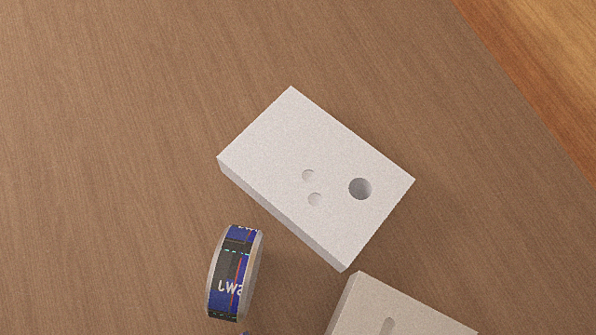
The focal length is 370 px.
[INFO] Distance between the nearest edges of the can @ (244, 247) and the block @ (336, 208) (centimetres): 3
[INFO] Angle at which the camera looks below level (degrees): 68
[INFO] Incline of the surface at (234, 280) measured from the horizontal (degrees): 14
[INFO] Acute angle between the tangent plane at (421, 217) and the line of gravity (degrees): 90
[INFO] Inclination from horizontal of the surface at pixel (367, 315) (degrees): 0
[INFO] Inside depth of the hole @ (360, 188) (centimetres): 4
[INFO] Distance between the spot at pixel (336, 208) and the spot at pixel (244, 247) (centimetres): 11
